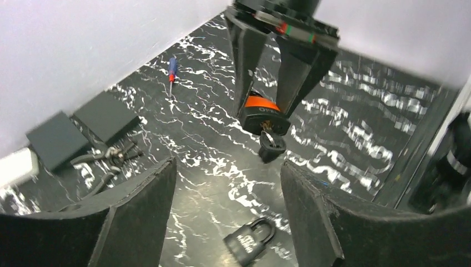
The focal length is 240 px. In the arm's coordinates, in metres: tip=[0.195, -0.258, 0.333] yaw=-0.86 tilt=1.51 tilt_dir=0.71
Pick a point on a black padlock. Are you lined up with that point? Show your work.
Black padlock: pixel (250, 243)
Going straight down, the gripper lands at: (239, 254)
Gap right in the picture ≈ 0.019 m
Gap up in the picture ≈ 0.017 m
Picture right, in the arm's axes = (cos(yaw), sin(yaw)) = (cos(-0.86), sin(-0.86)) = (0.652, -0.758)
Picture up, in the arm's axes = (-sin(yaw), cos(yaw)) = (0.758, 0.652)
Move = gap right * picture right + gap up * picture up = 0.019 * (0.652, -0.758) + 0.017 * (0.758, 0.652) = (0.025, -0.003) m
Target = tip + move = (0.195, -0.258) + (0.025, -0.003) = (0.220, -0.261) m
Distance to move = sqrt(0.025^2 + (-0.003)^2) = 0.025 m
Lined up (within 0.02 m)? 0.025 >= 0.02, so no
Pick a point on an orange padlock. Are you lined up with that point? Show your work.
Orange padlock: pixel (260, 104)
Going straight down, the gripper lands at: (239, 254)
Gap right in the picture ≈ 0.028 m
Gap up in the picture ≈ 0.083 m
Picture right, in the arm's axes = (cos(yaw), sin(yaw)) = (cos(-0.86), sin(-0.86)) = (0.652, -0.758)
Picture up, in the arm's axes = (-sin(yaw), cos(yaw)) = (0.758, 0.652)
Move = gap right * picture right + gap up * picture up = 0.028 * (0.652, -0.758) + 0.083 * (0.758, 0.652) = (0.081, 0.033) m
Target = tip + move = (0.195, -0.258) + (0.081, 0.033) = (0.276, -0.225) m
Distance to move = sqrt(0.081^2 + 0.033^2) = 0.087 m
Lined up (within 0.02 m)? 0.087 >= 0.02, so no
